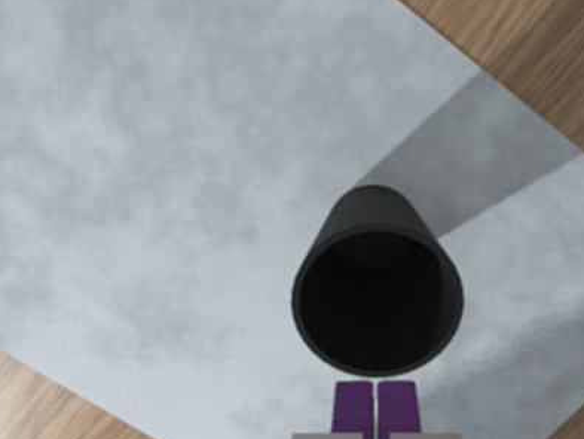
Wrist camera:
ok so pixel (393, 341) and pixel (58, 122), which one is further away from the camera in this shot Pixel (58, 122).
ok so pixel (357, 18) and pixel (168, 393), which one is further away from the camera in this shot Pixel (168, 393).
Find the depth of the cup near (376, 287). Approximately 28.9cm.
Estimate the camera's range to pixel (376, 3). Approximately 26.6cm.
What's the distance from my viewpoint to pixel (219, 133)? Approximately 29.4cm.
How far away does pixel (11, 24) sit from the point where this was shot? Approximately 28.7cm.
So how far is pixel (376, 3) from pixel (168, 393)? Approximately 23.4cm.
